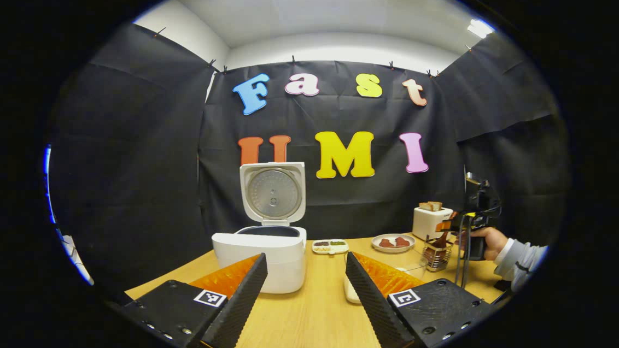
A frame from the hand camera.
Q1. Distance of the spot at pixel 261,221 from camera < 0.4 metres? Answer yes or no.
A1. No.

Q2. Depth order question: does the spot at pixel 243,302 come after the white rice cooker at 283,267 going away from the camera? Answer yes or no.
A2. No.

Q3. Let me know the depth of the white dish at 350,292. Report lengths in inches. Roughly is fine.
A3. Approx. 12 inches.

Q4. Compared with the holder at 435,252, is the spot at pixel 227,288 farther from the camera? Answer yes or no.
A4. No.

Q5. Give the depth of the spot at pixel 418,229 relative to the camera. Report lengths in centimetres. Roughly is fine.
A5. Approx. 68 centimetres.

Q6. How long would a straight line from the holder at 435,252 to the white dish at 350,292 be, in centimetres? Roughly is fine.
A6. Approx. 28 centimetres.

